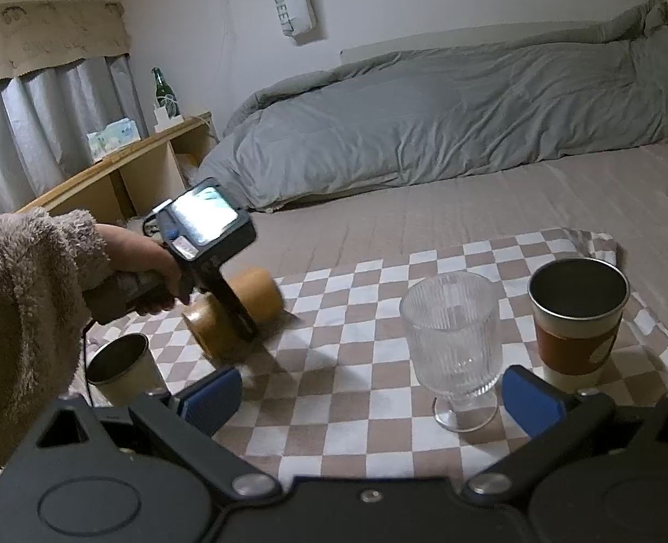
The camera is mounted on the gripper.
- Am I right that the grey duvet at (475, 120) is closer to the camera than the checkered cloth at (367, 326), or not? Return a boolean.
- False
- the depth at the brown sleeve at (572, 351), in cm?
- Approx. 26.2 centimeters.
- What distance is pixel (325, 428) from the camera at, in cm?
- Approx. 36.3 centimeters.
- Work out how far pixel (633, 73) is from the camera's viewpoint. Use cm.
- Approx. 94.6 centimeters.
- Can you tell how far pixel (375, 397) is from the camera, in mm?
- Approx. 378 millimeters.
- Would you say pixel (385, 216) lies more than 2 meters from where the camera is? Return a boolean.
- False
